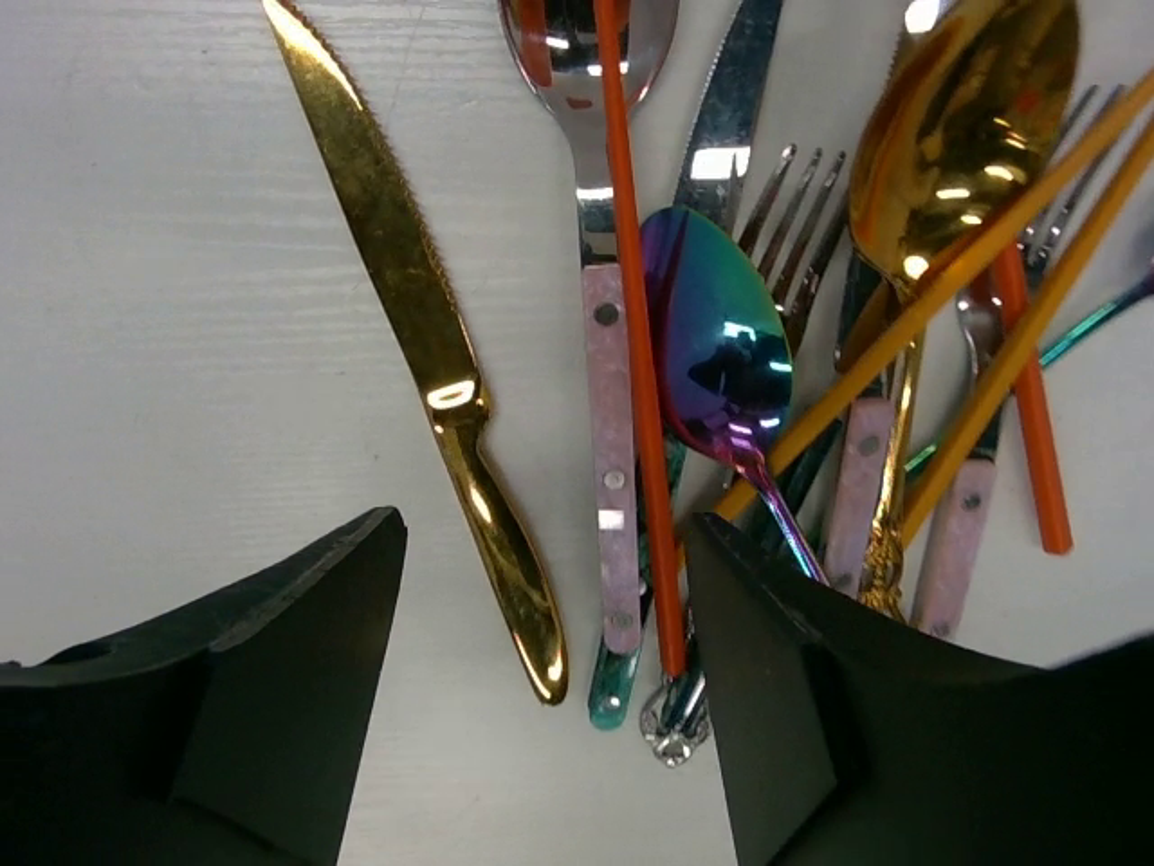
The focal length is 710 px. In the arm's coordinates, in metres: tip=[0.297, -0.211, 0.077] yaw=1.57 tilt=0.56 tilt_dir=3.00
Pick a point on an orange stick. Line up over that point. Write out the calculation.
Orange stick: at (635, 361)
Spot straight below the gripper: (535, 437)
Gap right in the image ≈ 0.026 m
Gap up in the image ≈ 0.025 m
Image right, in the arm's axes = (cos(yaw), sin(yaw)) = (cos(1.57), sin(1.57)) = (0.001, 1.000)
Image up, in the arm's axes = (-sin(yaw), cos(yaw)) = (-1.000, 0.001)
Move = gap right × image right + gap up × image up = 0.026 × (0.001, 1.000) + 0.025 × (-1.000, 0.001) = (-0.025, 0.026) m
Target = tip + move = (0.297, -0.211) + (-0.025, 0.026) = (0.272, -0.185) m
Distance to move = √((-0.025)² + 0.026²) = 0.036 m
Lined up before moving (within 0.02 m)? 0.036 ≥ 0.02, so no
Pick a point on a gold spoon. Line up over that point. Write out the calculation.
Gold spoon: at (956, 143)
Spot straight below the gripper: (535, 437)
Gap right in the image ≈ 0.081 m
Gap up in the image ≈ 0.076 m
Image right, in the arm's axes = (cos(yaw), sin(yaw)) = (cos(1.57), sin(1.57)) = (0.001, 1.000)
Image up, in the arm's axes = (-sin(yaw), cos(yaw)) = (-1.000, 0.001)
Move = gap right × image right + gap up × image up = 0.081 × (0.001, 1.000) + 0.076 × (-1.000, 0.001) = (-0.076, 0.081) m
Target = tip + move = (0.297, -0.211) + (-0.076, 0.081) = (0.221, -0.130) m
Distance to move = √((-0.076)² + 0.081²) = 0.111 m
Lined up before moving (within 0.02 m)? 0.111 ≥ 0.02, so no
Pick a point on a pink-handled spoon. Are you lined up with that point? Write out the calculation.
Pink-handled spoon: at (612, 406)
Spot straight below the gripper: (535, 437)
Gap right in the image ≈ 0.021 m
Gap up in the image ≈ 0.012 m
Image right, in the arm's axes = (cos(yaw), sin(yaw)) = (cos(1.57), sin(1.57)) = (0.001, 1.000)
Image up, in the arm's axes = (-sin(yaw), cos(yaw)) = (-1.000, 0.001)
Move = gap right × image right + gap up × image up = 0.021 × (0.001, 1.000) + 0.012 × (-1.000, 0.001) = (-0.012, 0.021) m
Target = tip + move = (0.297, -0.211) + (-0.012, 0.021) = (0.285, -0.190) m
Distance to move = √((-0.012)² + 0.021²) = 0.024 m
Lined up (within 0.02 m)? 0.024 ≥ 0.02, so no
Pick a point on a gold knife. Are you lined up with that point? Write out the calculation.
Gold knife: at (428, 350)
Spot straight below the gripper: (535, 437)
Gap right in the image ≈ -0.029 m
Gap up in the image ≈ 0.027 m
Image right, in the arm's axes = (cos(yaw), sin(yaw)) = (cos(1.57), sin(1.57)) = (0.001, 1.000)
Image up, in the arm's axes = (-sin(yaw), cos(yaw)) = (-1.000, 0.001)
Move = gap right × image right + gap up × image up = -0.029 × (0.001, 1.000) + 0.027 × (-1.000, 0.001) = (-0.027, -0.029) m
Target = tip + move = (0.297, -0.211) + (-0.027, -0.029) = (0.270, -0.240) m
Distance to move = √((-0.027)² + (-0.029)²) = 0.040 m
Lined up (within 0.02 m)? 0.040 ≥ 0.02, so no
